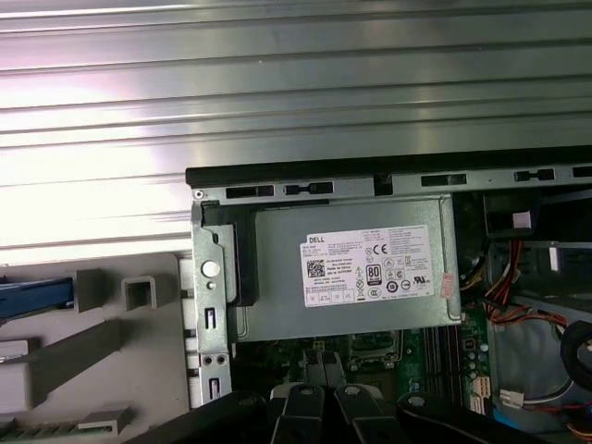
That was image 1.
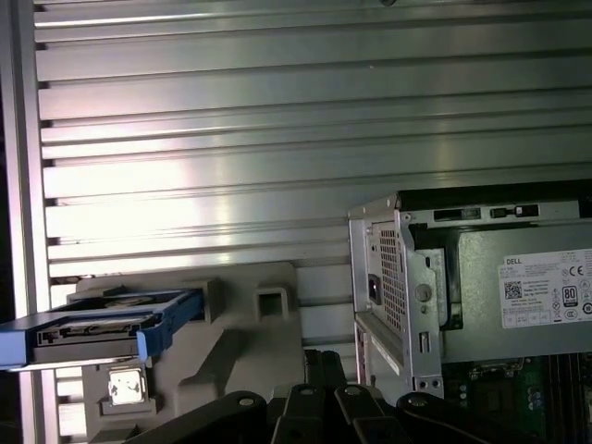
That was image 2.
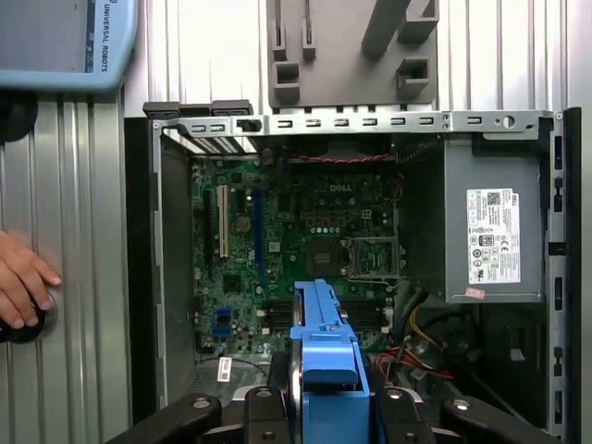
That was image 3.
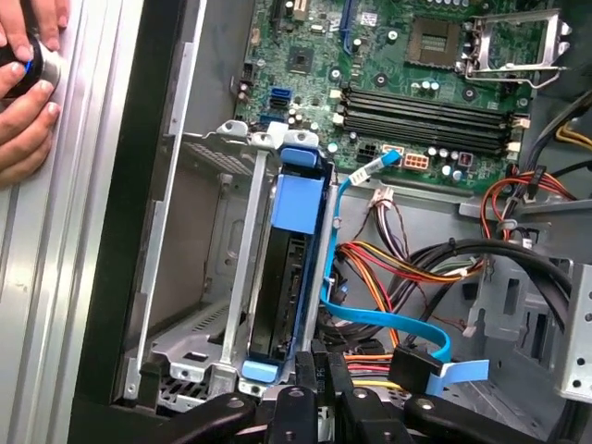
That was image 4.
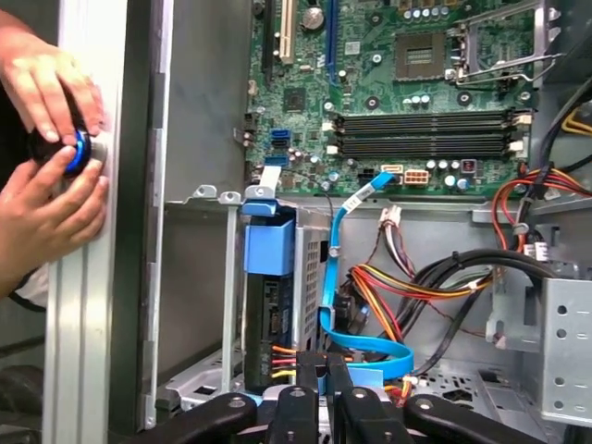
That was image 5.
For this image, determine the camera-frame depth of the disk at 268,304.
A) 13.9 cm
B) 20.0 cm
B
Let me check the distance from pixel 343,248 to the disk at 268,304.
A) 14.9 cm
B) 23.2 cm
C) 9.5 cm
A
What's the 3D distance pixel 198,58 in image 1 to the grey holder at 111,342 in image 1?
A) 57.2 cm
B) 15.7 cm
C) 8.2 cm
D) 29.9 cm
D
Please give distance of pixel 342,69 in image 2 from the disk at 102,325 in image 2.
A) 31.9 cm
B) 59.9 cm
A
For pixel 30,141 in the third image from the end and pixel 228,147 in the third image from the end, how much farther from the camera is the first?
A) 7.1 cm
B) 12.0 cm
A
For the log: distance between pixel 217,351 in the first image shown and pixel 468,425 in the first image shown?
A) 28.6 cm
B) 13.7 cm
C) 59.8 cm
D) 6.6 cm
B
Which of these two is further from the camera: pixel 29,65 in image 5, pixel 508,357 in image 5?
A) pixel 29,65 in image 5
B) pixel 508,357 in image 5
A
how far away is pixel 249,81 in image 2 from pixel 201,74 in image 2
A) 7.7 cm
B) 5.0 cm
B
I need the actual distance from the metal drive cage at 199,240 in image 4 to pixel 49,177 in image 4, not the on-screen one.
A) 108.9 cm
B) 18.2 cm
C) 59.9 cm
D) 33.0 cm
B
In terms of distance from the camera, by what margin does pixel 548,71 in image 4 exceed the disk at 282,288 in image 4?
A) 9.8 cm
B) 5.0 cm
A
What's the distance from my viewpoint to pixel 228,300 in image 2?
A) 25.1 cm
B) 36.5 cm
B
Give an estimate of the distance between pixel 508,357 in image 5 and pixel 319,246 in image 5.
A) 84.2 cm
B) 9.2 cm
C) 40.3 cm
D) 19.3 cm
D
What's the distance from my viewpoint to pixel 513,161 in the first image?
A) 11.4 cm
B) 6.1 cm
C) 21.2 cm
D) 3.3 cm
C
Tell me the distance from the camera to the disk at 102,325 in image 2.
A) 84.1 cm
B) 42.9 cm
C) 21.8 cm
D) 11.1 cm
C
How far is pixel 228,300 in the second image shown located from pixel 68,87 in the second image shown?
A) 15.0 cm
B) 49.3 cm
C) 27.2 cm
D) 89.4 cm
C
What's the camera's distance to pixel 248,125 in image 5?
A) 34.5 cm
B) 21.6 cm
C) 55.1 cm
A
